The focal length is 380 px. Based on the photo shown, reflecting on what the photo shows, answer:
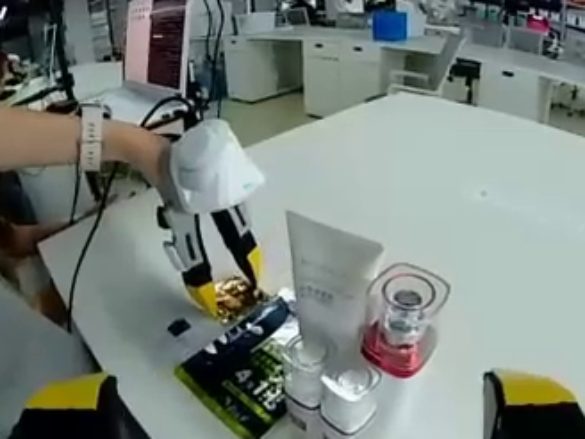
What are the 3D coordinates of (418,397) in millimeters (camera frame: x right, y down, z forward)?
(109, 156, 291)

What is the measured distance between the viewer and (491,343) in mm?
328

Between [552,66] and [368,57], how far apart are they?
141.9 centimetres

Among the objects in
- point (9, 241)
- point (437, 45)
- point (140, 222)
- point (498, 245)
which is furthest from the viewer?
point (437, 45)

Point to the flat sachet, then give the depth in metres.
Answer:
[241, 379], 0.318 metres

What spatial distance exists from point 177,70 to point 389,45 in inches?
87.21

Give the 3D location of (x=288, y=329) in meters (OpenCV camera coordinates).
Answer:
(-0.005, 0.111, 0.369)

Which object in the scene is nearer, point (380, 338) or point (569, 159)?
point (380, 338)

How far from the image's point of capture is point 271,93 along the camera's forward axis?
12.237 ft

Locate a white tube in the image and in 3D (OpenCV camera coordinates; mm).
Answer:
[330, 284], at (21, 37, 208)

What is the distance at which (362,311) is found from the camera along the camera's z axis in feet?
0.655

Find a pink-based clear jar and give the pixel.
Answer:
(402, 322)

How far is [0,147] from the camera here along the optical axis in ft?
0.806

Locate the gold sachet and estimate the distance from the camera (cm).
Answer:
(229, 300), 41.3 cm

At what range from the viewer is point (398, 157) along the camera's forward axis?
71.9 centimetres

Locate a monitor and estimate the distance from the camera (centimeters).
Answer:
[150,41], 70.1 centimeters

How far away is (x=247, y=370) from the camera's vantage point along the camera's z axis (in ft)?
1.069

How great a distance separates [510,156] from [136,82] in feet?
2.834

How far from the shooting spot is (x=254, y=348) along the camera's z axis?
349mm

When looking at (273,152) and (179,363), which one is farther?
(273,152)

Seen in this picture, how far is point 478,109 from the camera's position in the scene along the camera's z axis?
1.022 meters

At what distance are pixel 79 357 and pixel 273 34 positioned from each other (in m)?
3.441
